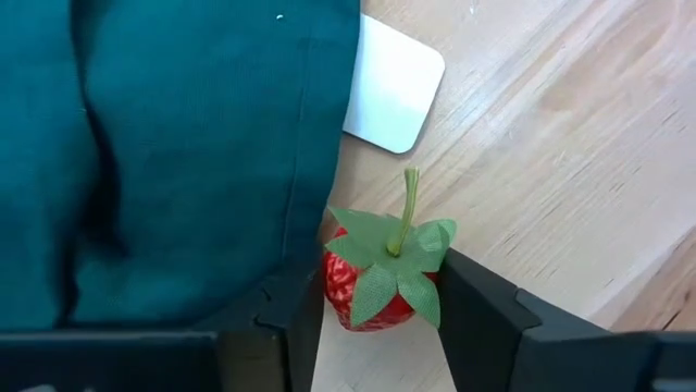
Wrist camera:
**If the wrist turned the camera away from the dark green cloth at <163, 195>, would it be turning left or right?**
right

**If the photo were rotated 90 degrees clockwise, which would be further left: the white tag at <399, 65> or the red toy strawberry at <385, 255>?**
the red toy strawberry

